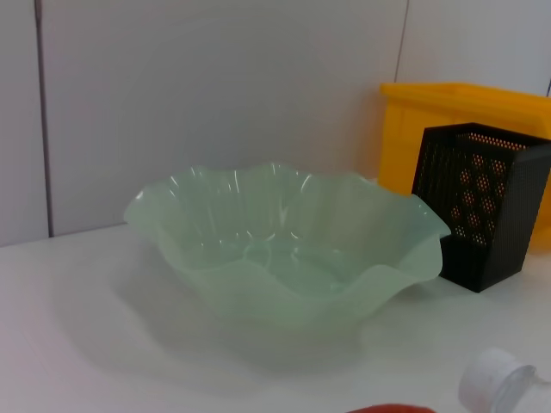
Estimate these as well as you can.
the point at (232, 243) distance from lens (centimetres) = 42.3
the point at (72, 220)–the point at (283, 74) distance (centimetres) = 24.2
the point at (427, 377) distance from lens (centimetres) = 28.9
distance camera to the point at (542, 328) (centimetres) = 34.7
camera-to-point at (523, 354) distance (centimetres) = 31.7
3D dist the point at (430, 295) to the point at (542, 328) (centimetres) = 7.3
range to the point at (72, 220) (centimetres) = 43.5
